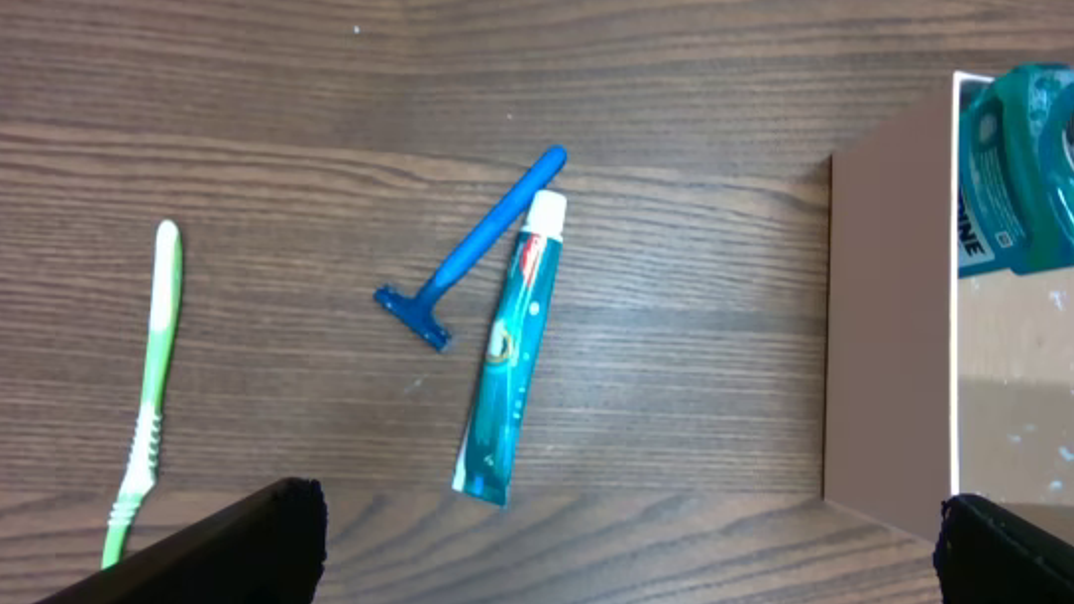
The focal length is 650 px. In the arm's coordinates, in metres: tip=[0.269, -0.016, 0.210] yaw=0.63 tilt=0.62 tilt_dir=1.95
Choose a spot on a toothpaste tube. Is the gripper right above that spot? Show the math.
Toothpaste tube: at (488, 452)
Going straight down, the gripper lands at: (544, 424)
Offset right in the picture ~ -0.025 m
Offset up in the picture ~ -0.012 m
Picture right, in the arm's axes = (cos(yaw), sin(yaw)) = (cos(0.63), sin(0.63)) = (0.808, 0.589)
Picture up, in the arm's axes = (-sin(yaw), cos(yaw)) = (-0.589, 0.808)
Move = offset right * picture right + offset up * picture up = -0.025 * (0.808, 0.589) + (-0.012) * (-0.589, 0.808) = (-0.013, -0.024) m
New position = tip + move = (0.269, -0.016) + (-0.013, -0.024) = (0.256, -0.040) m
Length of the move = sqrt((-0.013)**2 + (-0.024)**2) = 0.027 m
Lined up (within 0.02 m)? 0.027 >= 0.02, so no
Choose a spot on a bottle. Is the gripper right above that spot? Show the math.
Bottle: at (1065, 147)
Going straight down, the gripper lands at: (544, 424)
Offset right in the picture ~ 0.162 m
Offset up in the picture ~ 0.100 m
Picture right, in the arm's axes = (cos(yaw), sin(yaw)) = (cos(0.63), sin(0.63)) = (0.808, 0.589)
Picture up, in the arm's axes = (-sin(yaw), cos(yaw)) = (-0.589, 0.808)
Move = offset right * picture right + offset up * picture up = 0.162 * (0.808, 0.589) + 0.100 * (-0.589, 0.808) = (0.072, 0.176) m
New position = tip + move = (0.269, -0.016) + (0.072, 0.176) = (0.341, 0.160) m
Length of the move = sqrt(0.072**2 + 0.176**2) = 0.190 m
Lined up (within 0.02 m)? 0.190 >= 0.02, so no
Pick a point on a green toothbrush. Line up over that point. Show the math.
Green toothbrush: at (165, 286)
Going straight down, the gripper lands at: (544, 424)
Offset right in the picture ~ -0.170 m
Offset up in the picture ~ 0.059 m
Picture right, in the arm's axes = (cos(yaw), sin(yaw)) = (cos(0.63), sin(0.63)) = (0.808, 0.589)
Picture up, in the arm's axes = (-sin(yaw), cos(yaw)) = (-0.589, 0.808)
Move = offset right * picture right + offset up * picture up = -0.170 * (0.808, 0.589) + 0.059 * (-0.589, 0.808) = (-0.172, -0.052) m
New position = tip + move = (0.269, -0.016) + (-0.172, -0.052) = (0.097, -0.068) m
Length of the move = sqrt((-0.172)**2 + (-0.052)**2) = 0.180 m
Lined up before the move (within 0.02 m)? 0.180 >= 0.02, so no
